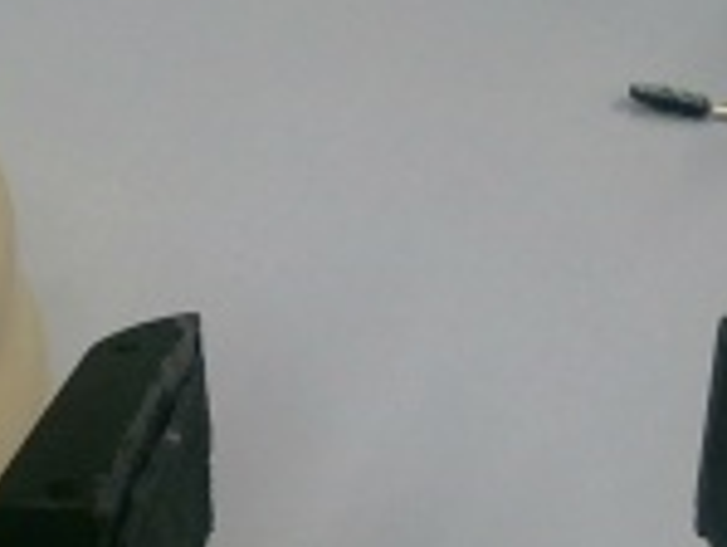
The camera is separated from the spot at (685, 217) by 12.4 inches.
The distance of the spot at (495, 36) from the spot at (75, 261) is about 6.6 inches.
The camera sees the spot at (675, 100) at a depth of 13.5 inches.
For the spot at (495, 36) versus the spot at (392, 217), closer to the camera is the spot at (392, 217).
The camera depth at the spot at (60, 56) is 13.6 inches.
The distance from the camera to the spot at (75, 261) is 11.3 inches.
From the lens, the spot at (80, 109) is about 13.0 inches away.
